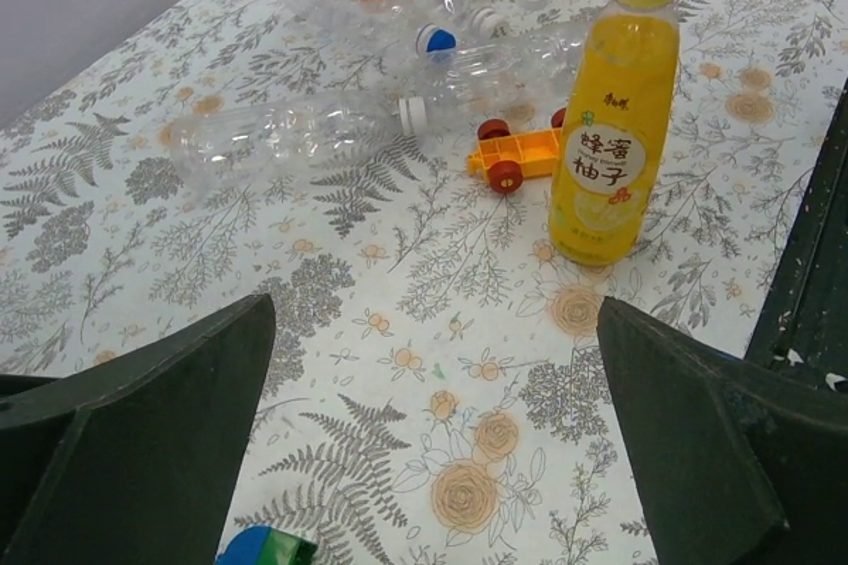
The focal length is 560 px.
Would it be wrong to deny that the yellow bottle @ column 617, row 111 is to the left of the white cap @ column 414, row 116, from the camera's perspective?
no

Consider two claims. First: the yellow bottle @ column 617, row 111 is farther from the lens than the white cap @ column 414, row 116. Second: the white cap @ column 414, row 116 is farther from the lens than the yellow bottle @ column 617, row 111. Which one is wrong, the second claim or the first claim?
the first claim

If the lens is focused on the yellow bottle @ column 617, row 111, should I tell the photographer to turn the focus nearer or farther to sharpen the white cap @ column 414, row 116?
farther

